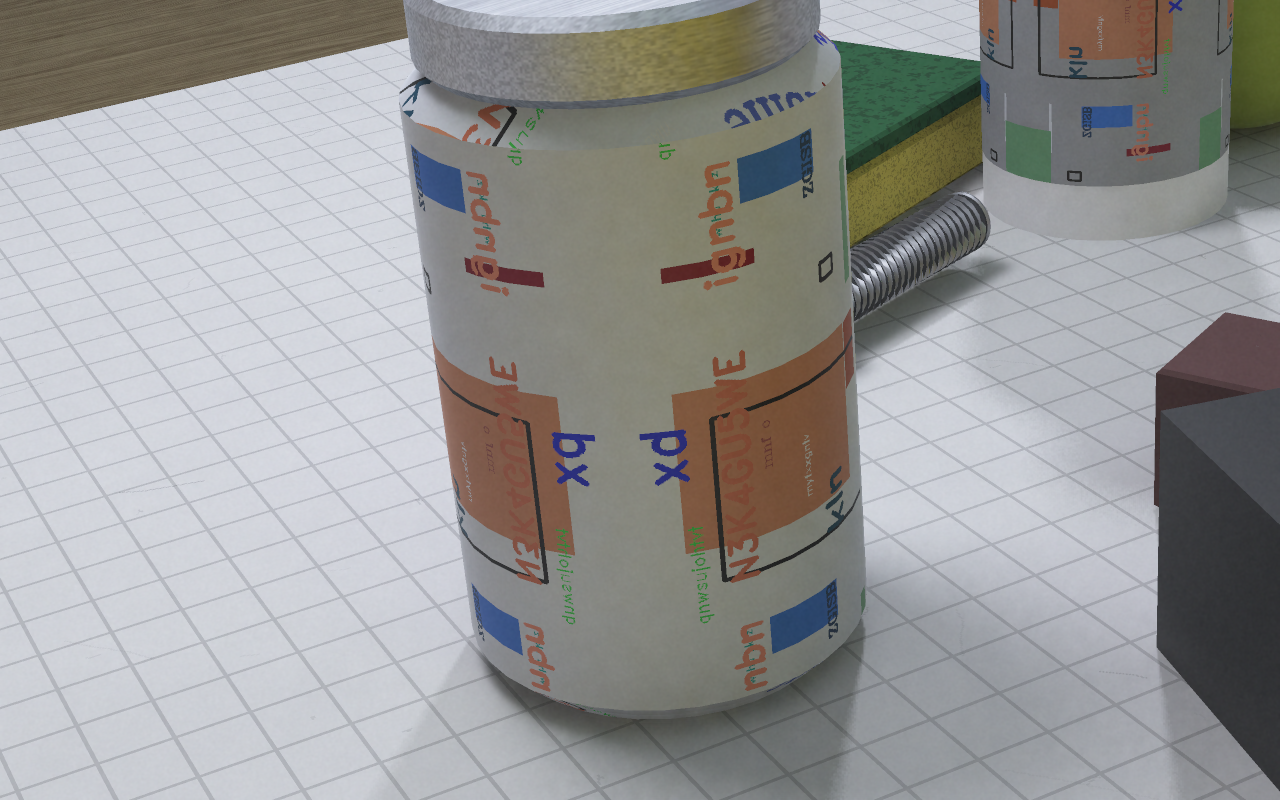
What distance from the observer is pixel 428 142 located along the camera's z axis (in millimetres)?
371

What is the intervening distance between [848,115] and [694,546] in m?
0.249

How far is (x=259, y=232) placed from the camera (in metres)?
0.644

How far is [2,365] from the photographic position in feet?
1.888

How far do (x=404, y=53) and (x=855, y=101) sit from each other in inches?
8.73

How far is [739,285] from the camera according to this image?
36.9 centimetres

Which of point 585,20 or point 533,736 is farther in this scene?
point 533,736

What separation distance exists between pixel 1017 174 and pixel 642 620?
9.52 inches

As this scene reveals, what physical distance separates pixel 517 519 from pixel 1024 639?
10.0cm

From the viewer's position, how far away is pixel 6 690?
43.7cm

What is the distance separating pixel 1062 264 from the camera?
575mm

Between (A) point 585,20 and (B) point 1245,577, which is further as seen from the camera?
(B) point 1245,577

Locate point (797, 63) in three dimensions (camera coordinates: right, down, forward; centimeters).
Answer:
(2.6, -5.5, 37.1)

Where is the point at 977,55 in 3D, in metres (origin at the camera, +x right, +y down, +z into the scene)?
(0.109, -0.111, 0.729)

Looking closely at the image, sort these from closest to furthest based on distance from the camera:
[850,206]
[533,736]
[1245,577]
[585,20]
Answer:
[585,20] → [1245,577] → [533,736] → [850,206]

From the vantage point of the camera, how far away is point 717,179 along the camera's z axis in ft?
1.180

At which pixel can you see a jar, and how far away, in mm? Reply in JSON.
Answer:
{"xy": [642, 340], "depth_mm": 369}

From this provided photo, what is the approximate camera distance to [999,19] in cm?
57.8
